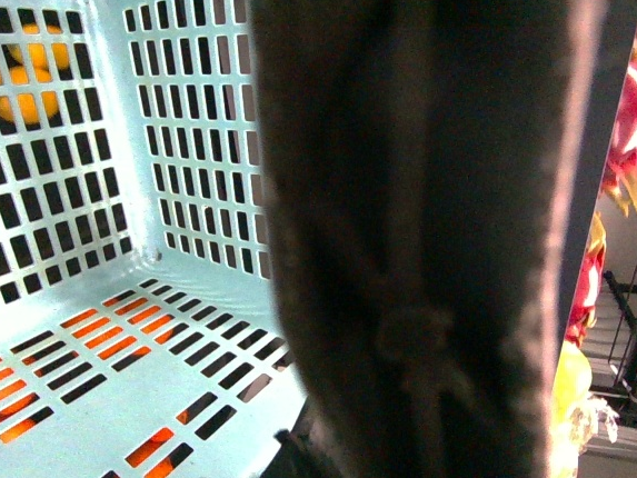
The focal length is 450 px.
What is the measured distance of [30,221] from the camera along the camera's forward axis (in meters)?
0.291

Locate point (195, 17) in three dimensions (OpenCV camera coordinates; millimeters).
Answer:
(-75, -135, 271)

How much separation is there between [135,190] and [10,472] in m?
0.196

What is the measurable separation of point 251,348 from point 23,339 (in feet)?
0.511

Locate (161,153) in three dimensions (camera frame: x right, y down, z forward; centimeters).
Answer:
(-11.2, -6.1, 31.9)

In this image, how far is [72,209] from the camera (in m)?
0.311

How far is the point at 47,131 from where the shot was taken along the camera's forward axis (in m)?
0.287

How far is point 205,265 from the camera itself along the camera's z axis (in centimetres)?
33.9

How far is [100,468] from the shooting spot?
0.213m

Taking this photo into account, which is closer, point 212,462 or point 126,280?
point 212,462

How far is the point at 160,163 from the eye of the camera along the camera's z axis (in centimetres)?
32.6

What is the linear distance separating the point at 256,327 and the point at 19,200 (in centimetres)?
17.0

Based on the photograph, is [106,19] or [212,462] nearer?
[212,462]

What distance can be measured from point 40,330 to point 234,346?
0.451 ft

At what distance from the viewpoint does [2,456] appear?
219 millimetres

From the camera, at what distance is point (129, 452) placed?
21.9cm

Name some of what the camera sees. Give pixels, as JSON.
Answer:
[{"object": "blurred brown handle", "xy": [416, 213]}]
